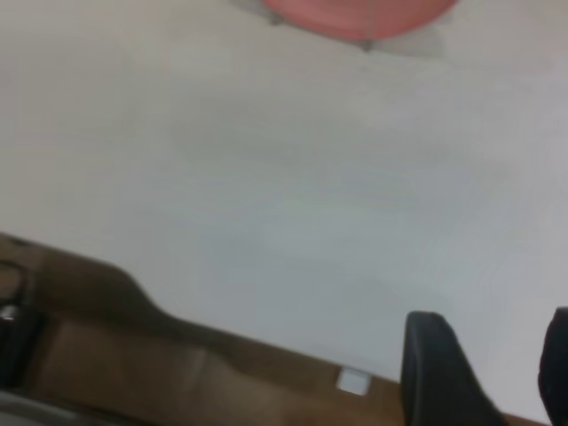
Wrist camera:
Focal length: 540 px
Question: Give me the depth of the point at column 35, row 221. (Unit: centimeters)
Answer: 40.9

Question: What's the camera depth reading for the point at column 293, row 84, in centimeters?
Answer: 45.3

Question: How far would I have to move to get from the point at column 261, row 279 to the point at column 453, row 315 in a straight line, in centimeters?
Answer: 14.7

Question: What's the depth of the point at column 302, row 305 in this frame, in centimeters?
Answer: 40.2

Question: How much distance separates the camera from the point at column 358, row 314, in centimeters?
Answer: 40.3

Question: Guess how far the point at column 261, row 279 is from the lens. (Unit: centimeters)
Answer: 40.6

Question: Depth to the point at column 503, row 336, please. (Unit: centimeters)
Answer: 40.5

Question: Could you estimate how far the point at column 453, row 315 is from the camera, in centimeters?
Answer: 40.7

